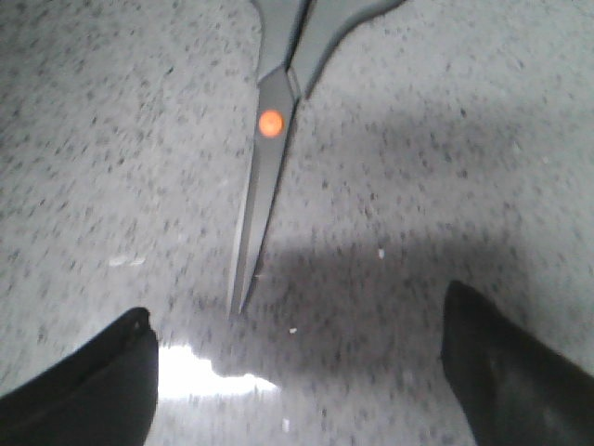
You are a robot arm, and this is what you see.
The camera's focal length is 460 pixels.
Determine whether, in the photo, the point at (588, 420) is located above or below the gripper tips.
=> below
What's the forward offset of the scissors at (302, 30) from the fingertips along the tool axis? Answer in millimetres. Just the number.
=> 121
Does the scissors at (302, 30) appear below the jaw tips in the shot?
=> no
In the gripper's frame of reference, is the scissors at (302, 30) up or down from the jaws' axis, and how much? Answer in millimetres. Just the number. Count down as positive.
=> -75
